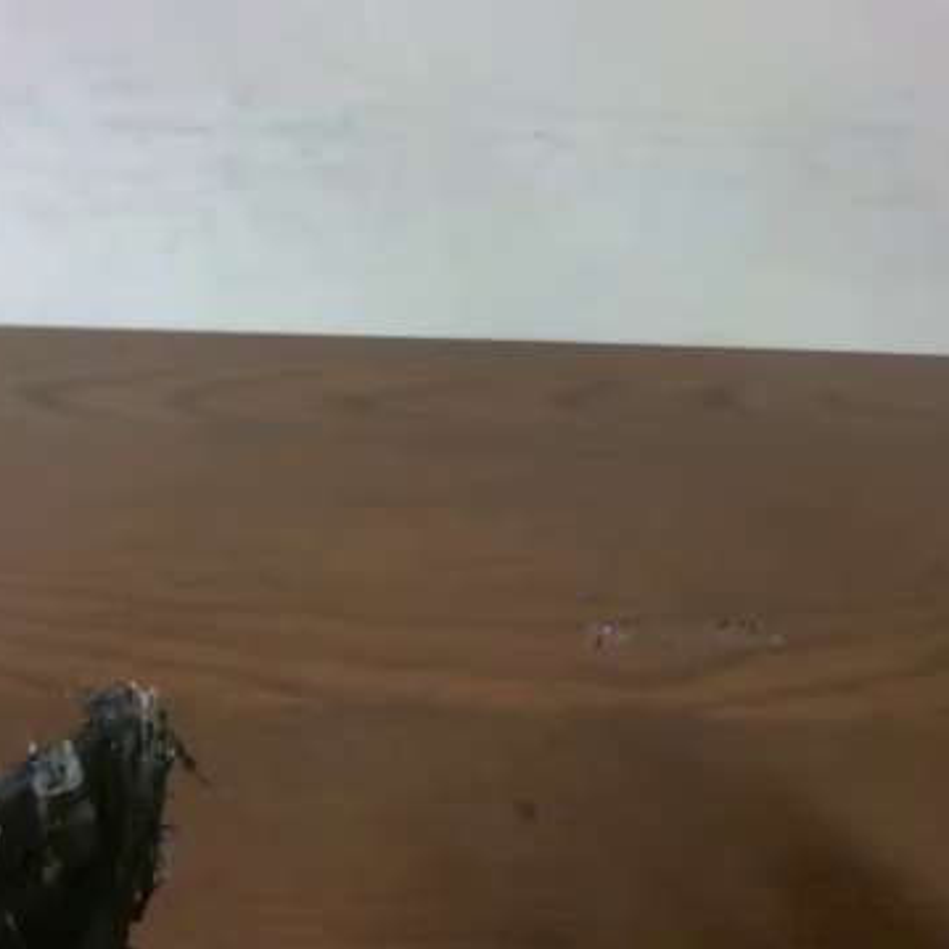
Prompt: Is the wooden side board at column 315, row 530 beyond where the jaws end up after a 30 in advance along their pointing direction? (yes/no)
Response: no

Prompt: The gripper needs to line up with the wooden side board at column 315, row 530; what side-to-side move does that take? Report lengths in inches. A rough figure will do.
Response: 5 in to the left

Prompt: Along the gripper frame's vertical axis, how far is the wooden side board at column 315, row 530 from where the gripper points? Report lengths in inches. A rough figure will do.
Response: 5 in down

